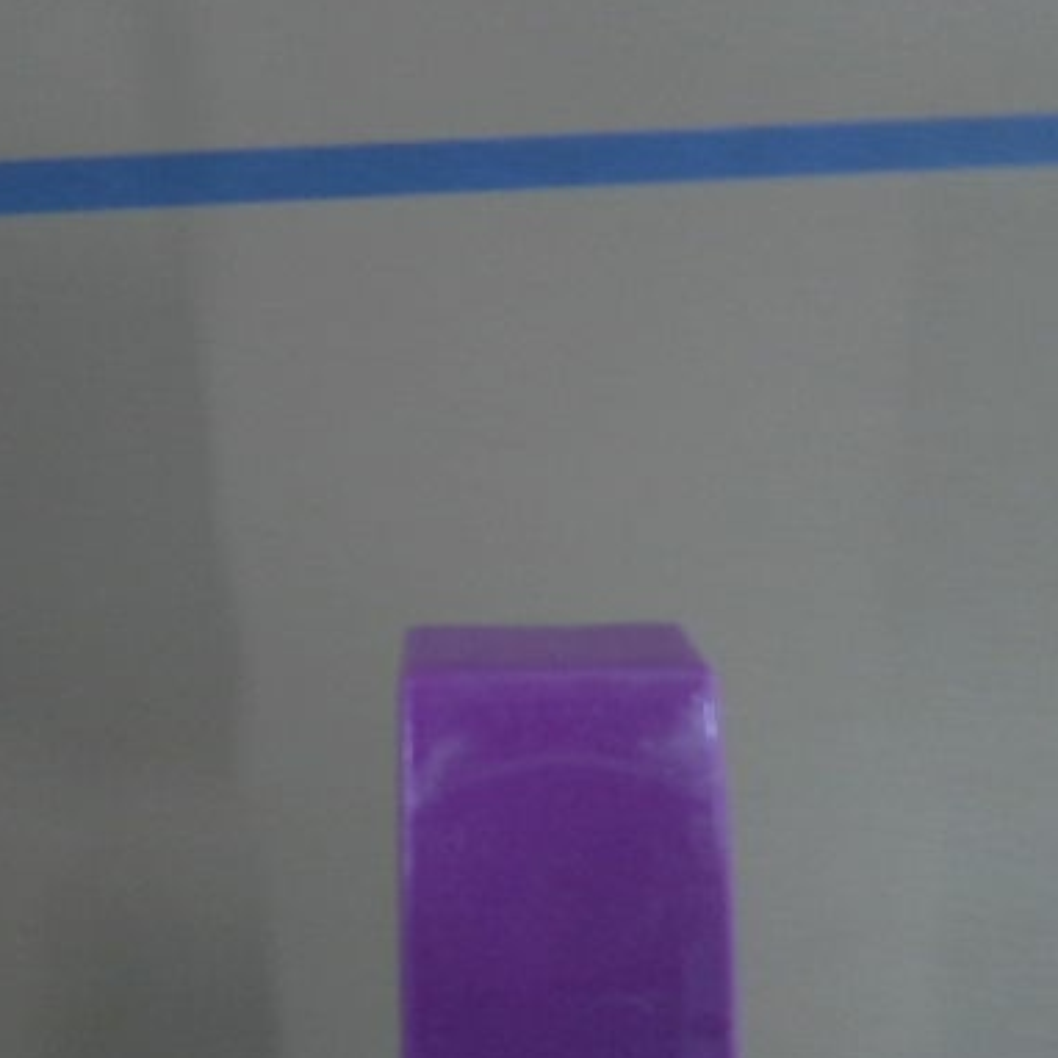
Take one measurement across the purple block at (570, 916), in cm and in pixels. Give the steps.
True size ≈ 3.1 cm
Edges: (402, 916), (729, 916)
Apparent size = 729 - 402 = 327 px
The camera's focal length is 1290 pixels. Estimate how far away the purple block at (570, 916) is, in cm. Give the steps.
Distance from the camera = focal length × true size / apparent size = 1290 × 3.1 / 327 = 12.2 cm
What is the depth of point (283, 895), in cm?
26.0
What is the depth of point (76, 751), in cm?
25.3
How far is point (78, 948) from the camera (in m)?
0.26
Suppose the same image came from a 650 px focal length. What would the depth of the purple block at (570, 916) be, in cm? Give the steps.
Distance from the camera = focal length × true size / apparent size = 650 × 3.1 / 327 = 6.2 cm
